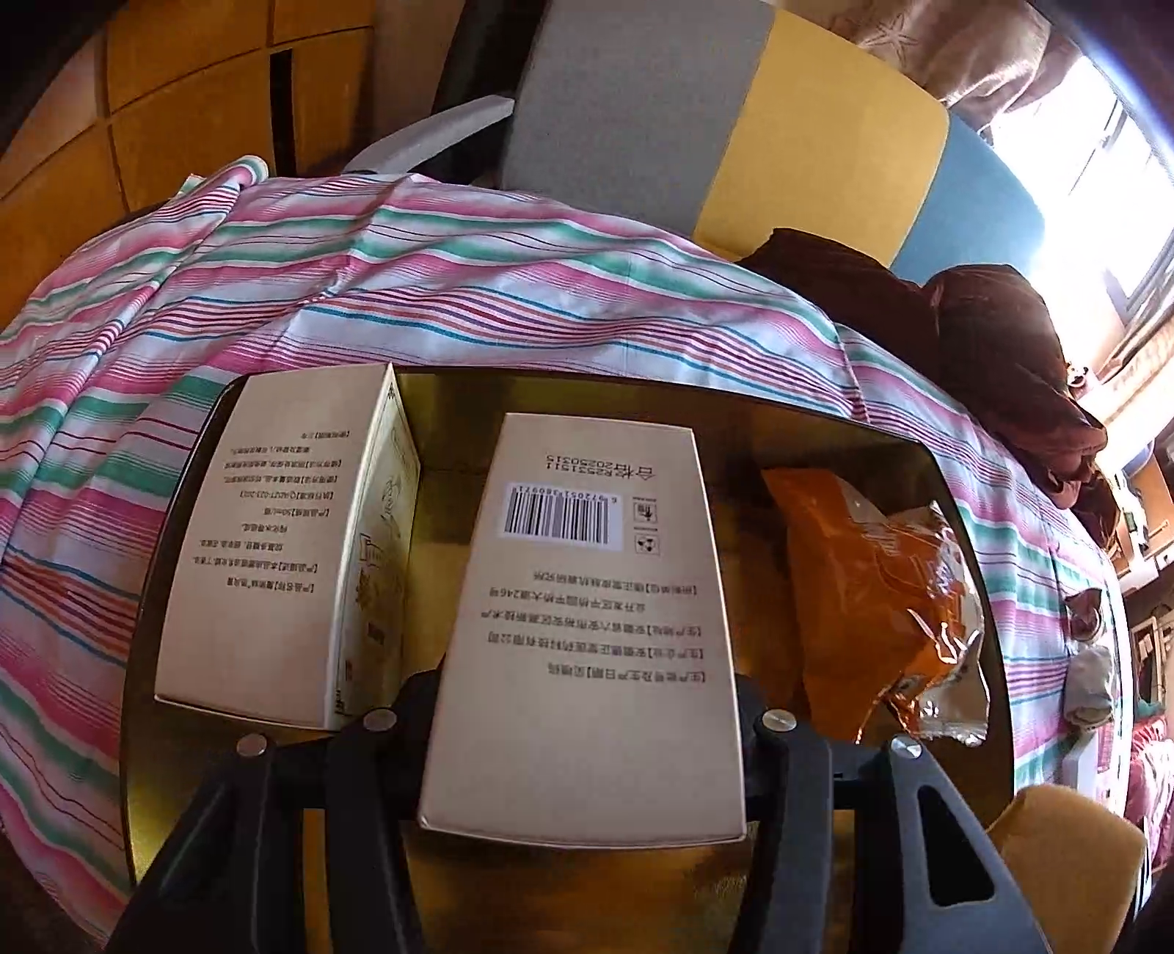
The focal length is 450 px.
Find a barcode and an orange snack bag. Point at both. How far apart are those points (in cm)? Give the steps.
Barcode: at (585, 518), depth ≈ 9.0 cm
Orange snack bag: at (878, 597), depth ≈ 10.6 cm
Difference in the image plane ≈ 8.7 cm
Depth difference = 10.6 - 9.0 = 1.6 cm
Straight-line distance = sqrt(difference in the image plane^2 + depth difference^2) = sqrt(8.7^2 + 1.6^2) = 8.8 cm
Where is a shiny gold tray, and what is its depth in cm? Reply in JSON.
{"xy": [483, 896], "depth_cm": 9.3}
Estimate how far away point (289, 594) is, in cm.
7.5
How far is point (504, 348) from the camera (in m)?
0.192
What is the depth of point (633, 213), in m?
0.669
